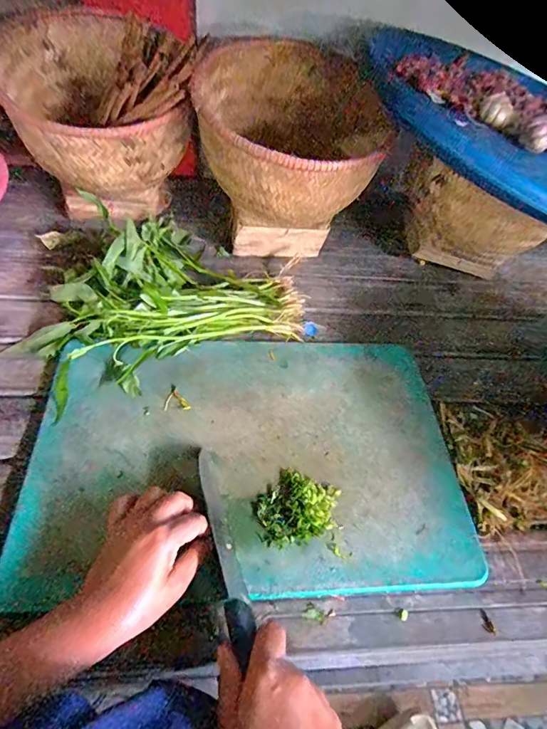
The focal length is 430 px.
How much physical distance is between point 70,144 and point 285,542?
0.524m

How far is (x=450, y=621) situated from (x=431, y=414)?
0.220 meters

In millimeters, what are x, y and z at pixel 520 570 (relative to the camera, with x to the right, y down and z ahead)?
(246, 205, 432)

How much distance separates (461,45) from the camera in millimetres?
762

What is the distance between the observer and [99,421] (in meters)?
0.473

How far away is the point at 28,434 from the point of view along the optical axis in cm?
46.2

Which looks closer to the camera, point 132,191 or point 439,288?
point 132,191

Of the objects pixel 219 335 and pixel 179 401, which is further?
pixel 219 335

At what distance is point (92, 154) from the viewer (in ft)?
1.779

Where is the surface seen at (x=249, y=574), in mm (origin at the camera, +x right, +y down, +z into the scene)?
(-22, 190, 393)

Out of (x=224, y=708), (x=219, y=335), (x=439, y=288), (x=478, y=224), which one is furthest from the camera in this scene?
(x=439, y=288)

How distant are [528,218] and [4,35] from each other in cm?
75.0

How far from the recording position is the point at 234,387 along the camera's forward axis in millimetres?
518

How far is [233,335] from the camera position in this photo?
564mm

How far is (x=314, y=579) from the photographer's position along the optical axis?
0.396 meters

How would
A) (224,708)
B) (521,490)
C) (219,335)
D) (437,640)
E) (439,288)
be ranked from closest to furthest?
(224,708) < (437,640) < (521,490) < (219,335) < (439,288)

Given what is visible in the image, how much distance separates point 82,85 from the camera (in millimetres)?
715

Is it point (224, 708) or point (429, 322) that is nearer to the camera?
point (224, 708)

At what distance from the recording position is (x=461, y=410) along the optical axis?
0.545 m

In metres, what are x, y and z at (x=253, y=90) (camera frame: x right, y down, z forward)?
(-0.030, -0.417, 0.660)

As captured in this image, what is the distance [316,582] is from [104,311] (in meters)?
0.384

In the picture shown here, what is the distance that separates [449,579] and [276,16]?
900 millimetres

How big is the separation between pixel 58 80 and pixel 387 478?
2.518 ft
